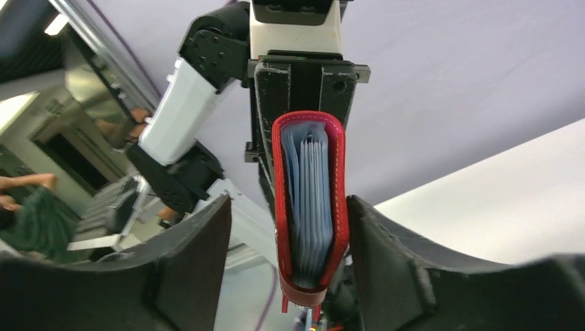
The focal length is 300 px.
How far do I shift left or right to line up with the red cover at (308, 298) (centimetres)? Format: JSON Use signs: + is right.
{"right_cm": 0.9}
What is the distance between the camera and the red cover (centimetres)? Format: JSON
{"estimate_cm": 13.0}
